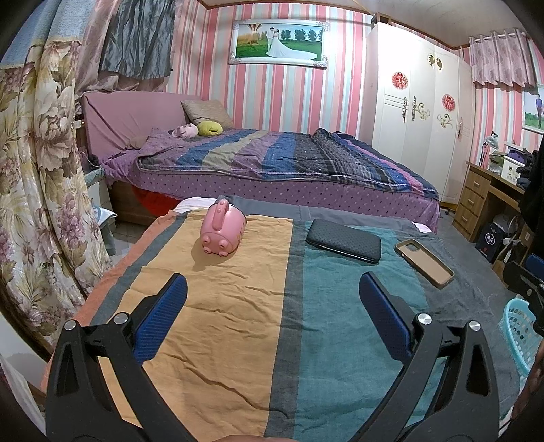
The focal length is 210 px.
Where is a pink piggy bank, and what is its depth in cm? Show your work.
Pixel: (223, 224)
Edge pixels: (212, 252), (231, 205)
Apparent size = sqrt((231 - 212)^2 + (252 - 205)^2) = 51 px
True size: about 8.7 cm
Distance = focal length * true size / apparent size = 210 * 8.7 / 51 = 35.8 cm
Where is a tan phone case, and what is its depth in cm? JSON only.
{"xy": [418, 255], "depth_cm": 37.1}
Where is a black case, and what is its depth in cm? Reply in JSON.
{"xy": [354, 243], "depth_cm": 38.5}
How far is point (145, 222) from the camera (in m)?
1.190
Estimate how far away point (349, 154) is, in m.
1.284
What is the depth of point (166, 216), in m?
0.452
